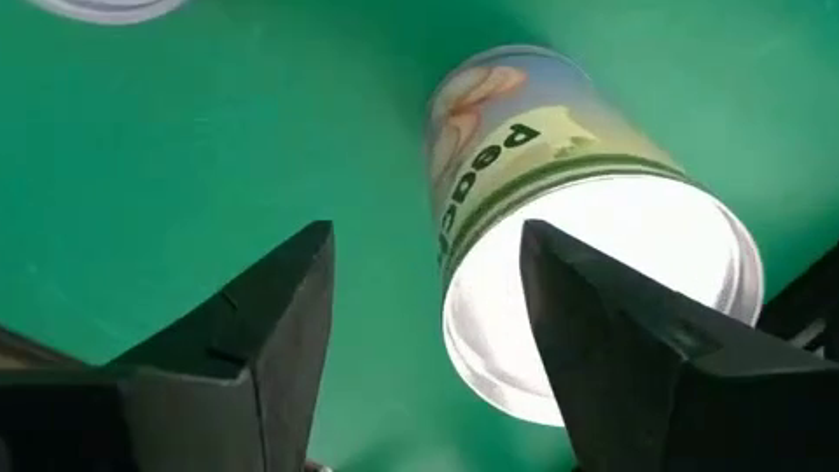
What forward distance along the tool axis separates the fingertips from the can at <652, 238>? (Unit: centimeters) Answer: around 2.1 cm
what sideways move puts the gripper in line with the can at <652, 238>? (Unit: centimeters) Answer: 5.1 cm to the right
